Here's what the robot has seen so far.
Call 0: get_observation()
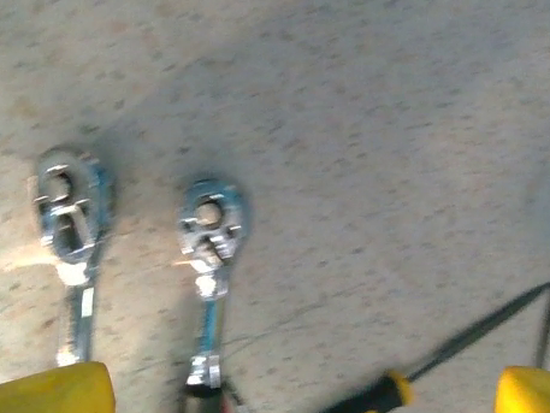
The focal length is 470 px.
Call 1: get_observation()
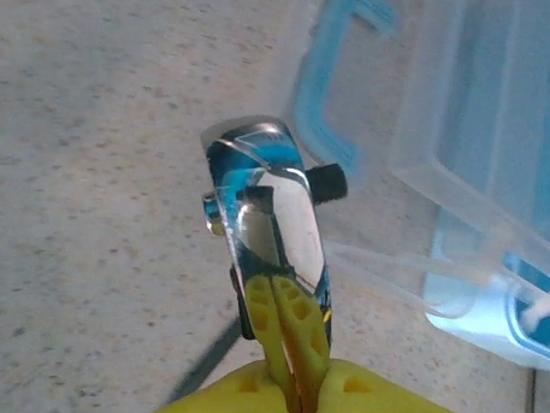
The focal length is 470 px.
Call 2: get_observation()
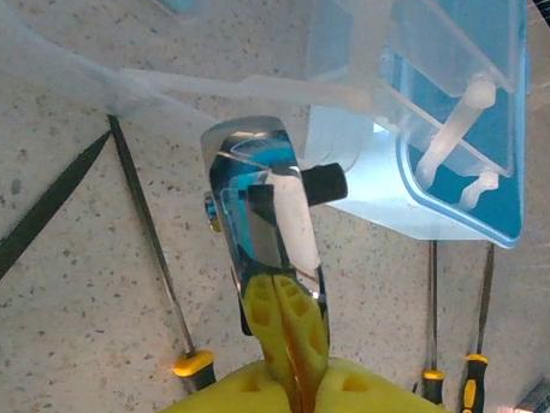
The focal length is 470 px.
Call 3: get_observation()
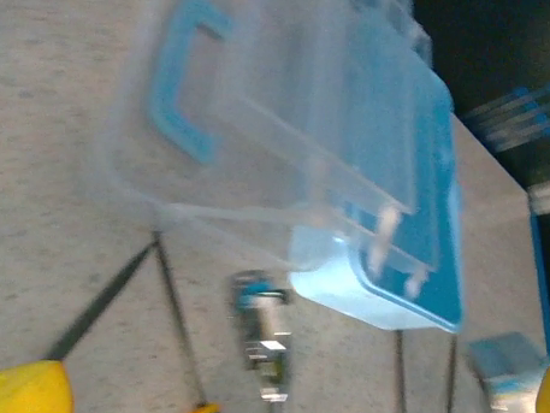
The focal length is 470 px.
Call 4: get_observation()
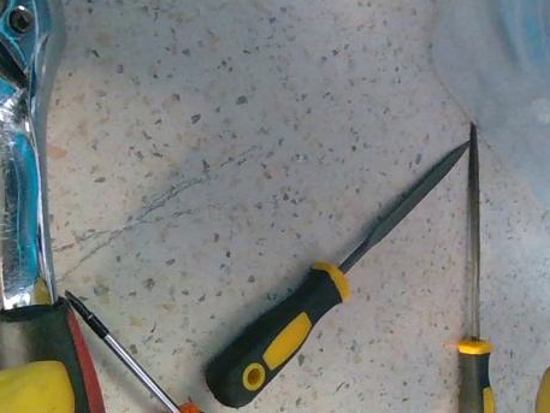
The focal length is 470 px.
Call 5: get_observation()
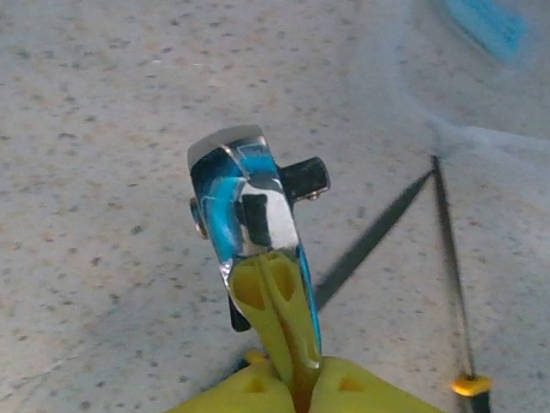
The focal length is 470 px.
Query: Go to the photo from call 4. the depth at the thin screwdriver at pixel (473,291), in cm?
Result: Around 23.5 cm.
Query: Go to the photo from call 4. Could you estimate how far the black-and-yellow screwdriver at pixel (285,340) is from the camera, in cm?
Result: Around 15.2 cm.
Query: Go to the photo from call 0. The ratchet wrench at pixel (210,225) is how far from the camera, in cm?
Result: Around 17.4 cm.
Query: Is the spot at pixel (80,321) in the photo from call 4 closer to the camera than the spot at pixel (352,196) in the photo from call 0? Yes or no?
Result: Yes.
